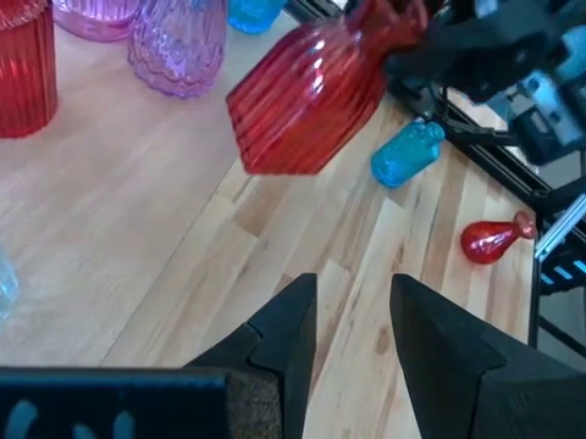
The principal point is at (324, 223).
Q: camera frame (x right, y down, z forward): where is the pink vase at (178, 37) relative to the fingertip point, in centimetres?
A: -10.8, -14.5, 15.6
